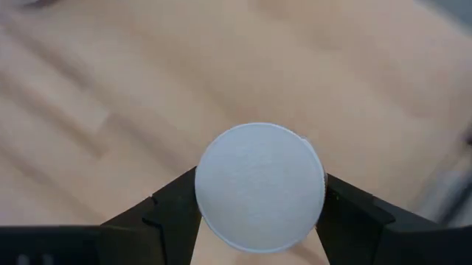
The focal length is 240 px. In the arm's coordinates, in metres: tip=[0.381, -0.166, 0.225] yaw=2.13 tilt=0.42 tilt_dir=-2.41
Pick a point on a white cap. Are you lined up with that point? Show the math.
White cap: at (259, 177)
Going straight down, the gripper lands at: (257, 175)
Error right in the picture ≈ 0.000 m
Error up in the picture ≈ 0.002 m
Picture right, in the arm's axes = (cos(yaw), sin(yaw)) = (cos(2.13), sin(2.13)) = (-0.531, 0.848)
Picture up, in the arm's axes = (-sin(yaw), cos(yaw)) = (-0.848, -0.531)
Move = error right × picture right + error up × picture up = 0.000 × (-0.531, 0.848) + 0.002 × (-0.848, -0.531) = (-0.002, -0.001) m
New position = tip + move = (0.381, -0.166) + (-0.002, -0.001) = (0.379, -0.167) m
Length of the move = √((-0.002)² + (-0.001)²) = 0.002 m
Lined up (within 0.02 m)? 0.002 < 0.02, so yes
